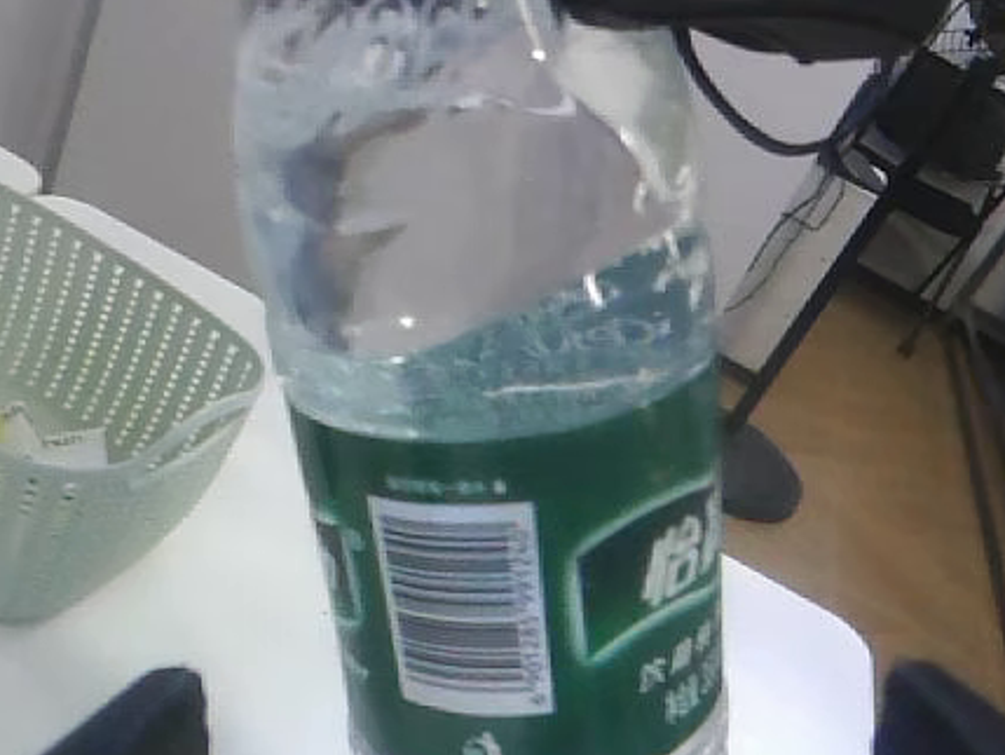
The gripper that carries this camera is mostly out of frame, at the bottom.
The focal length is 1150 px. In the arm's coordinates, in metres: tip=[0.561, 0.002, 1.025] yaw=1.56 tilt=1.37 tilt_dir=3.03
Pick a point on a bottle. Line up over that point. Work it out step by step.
Bottle: at (469, 186)
Spot straight below the gripper: below the image
Error right in the image ≈ -0.025 m
Error up in the image ≈ 0.061 m
Image right, in the arm's axes = (cos(yaw), sin(yaw)) = (cos(1.56), sin(1.56)) = (0.011, 1.000)
Image up, in the arm's axes = (-sin(yaw), cos(yaw)) = (-1.000, 0.011)
Move = error right * image right + error up * image up = -0.025 * (0.011, 1.000) + 0.061 * (-1.000, 0.011) = (-0.061, -0.024) m
Target = tip + move = (0.561, 0.002) + (-0.061, -0.024) = (0.500, -0.022) m
Distance to move = sqrt((-0.061)^2 + (-0.024)^2) = 0.066 m
Lined up already (within 0.02 m)? 0.066 >= 0.02, so no
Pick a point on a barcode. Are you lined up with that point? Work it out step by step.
Barcode: at (460, 563)
Spot straight below the gripper: below the image
Error right in the image ≈ -0.005 m
Error up in the image ≈ 0.041 m
Image right, in the arm's axes = (cos(yaw), sin(yaw)) = (cos(1.56), sin(1.56)) = (0.011, 1.000)
Image up, in the arm's axes = (-sin(yaw), cos(yaw)) = (-1.000, 0.011)
Move = error right * image right + error up * image up = -0.005 * (0.011, 1.000) + 0.041 * (-1.000, 0.011) = (-0.041, -0.005) m
Target = tip + move = (0.561, 0.002) + (-0.041, -0.005) = (0.520, -0.003) m
Distance to move = sqrt((-0.041)^2 + (-0.005)^2) = 0.041 m
Lined up (within 0.02 m)? 0.041 >= 0.02, so no
